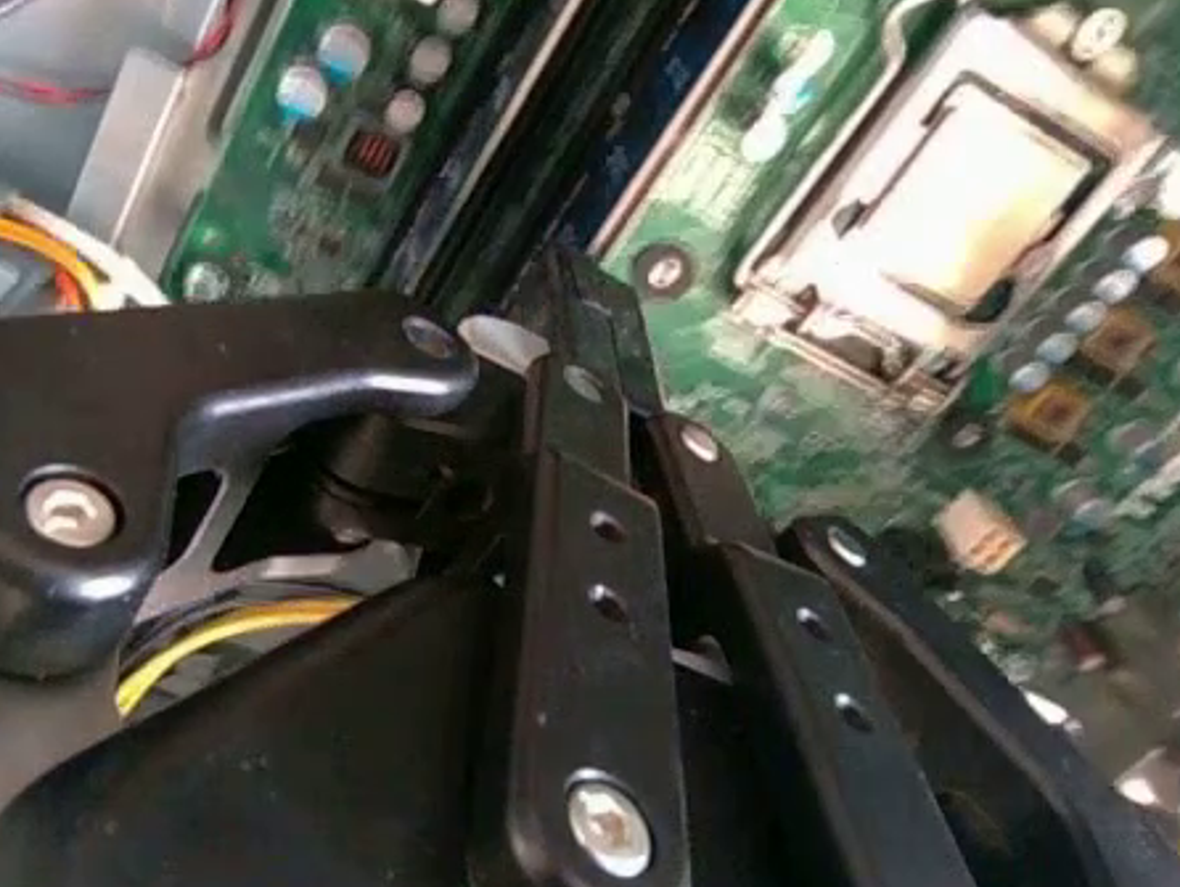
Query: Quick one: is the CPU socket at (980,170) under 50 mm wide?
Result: no
